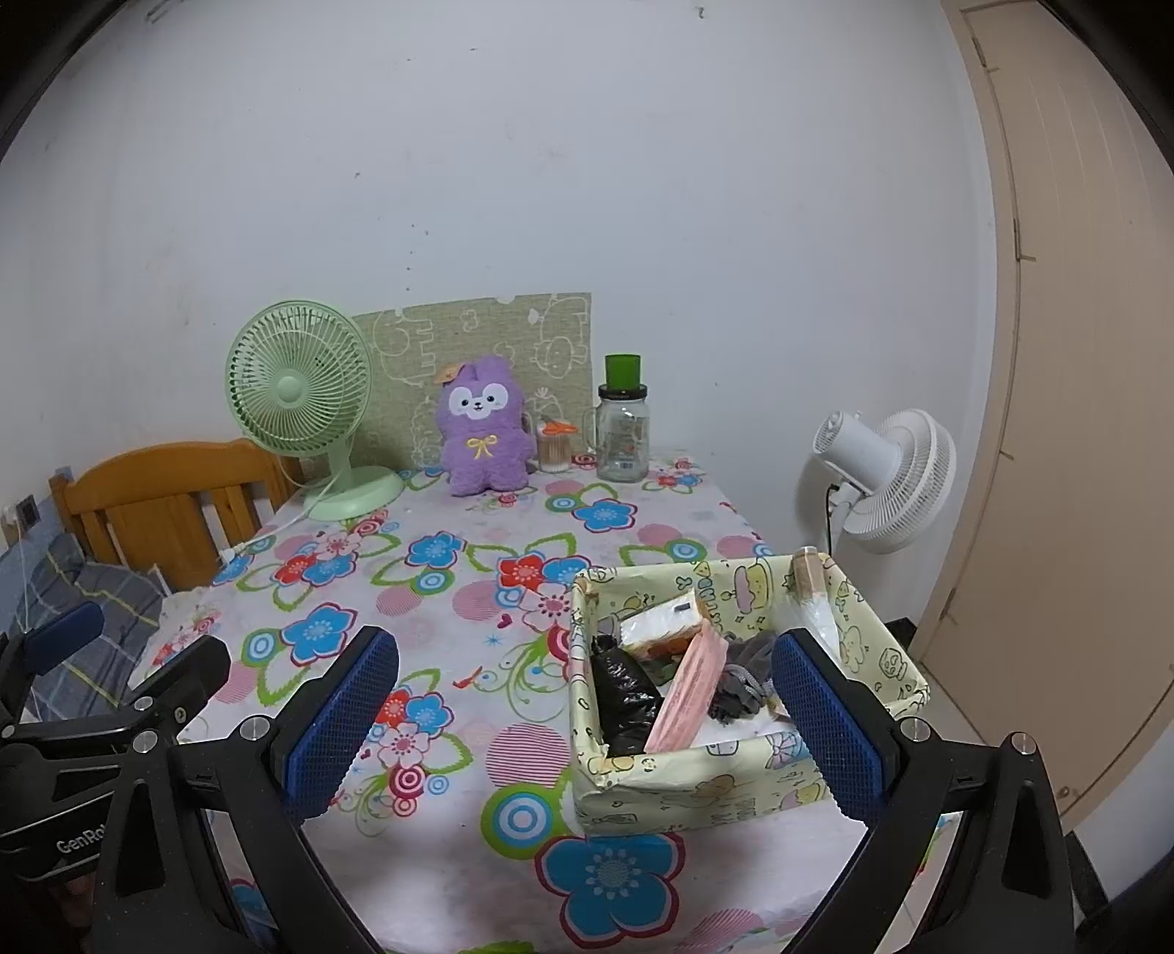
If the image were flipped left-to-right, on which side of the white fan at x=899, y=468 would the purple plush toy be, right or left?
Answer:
Right
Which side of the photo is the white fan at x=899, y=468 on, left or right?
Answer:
Right
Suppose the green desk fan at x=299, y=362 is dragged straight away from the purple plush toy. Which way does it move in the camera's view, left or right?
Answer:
Left
